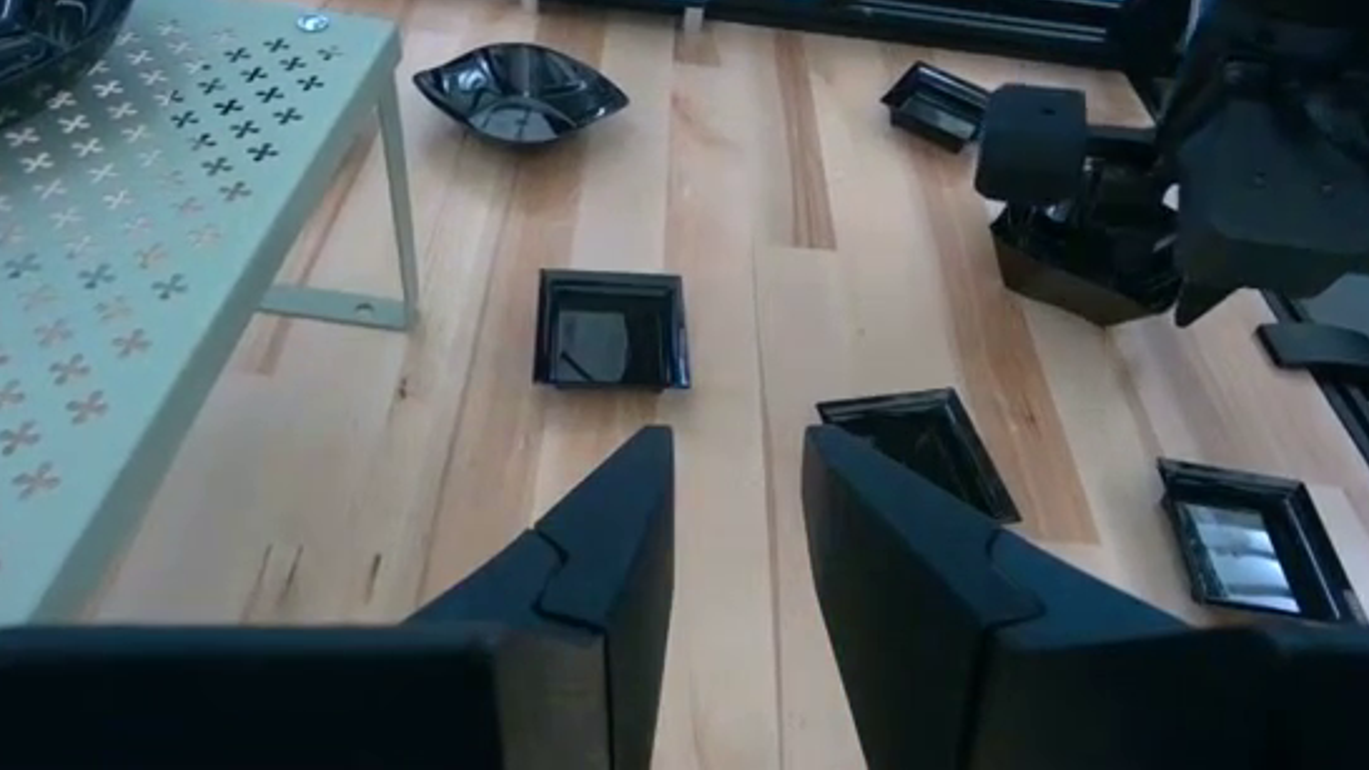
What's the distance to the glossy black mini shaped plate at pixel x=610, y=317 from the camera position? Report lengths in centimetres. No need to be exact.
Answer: 35 cm
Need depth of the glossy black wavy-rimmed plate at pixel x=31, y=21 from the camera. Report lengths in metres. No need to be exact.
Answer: 0.20 m
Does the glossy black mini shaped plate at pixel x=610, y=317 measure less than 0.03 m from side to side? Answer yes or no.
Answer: no
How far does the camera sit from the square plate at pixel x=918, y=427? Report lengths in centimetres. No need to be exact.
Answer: 33 cm
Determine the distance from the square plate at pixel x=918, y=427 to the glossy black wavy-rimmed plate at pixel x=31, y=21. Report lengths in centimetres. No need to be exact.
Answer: 31 cm
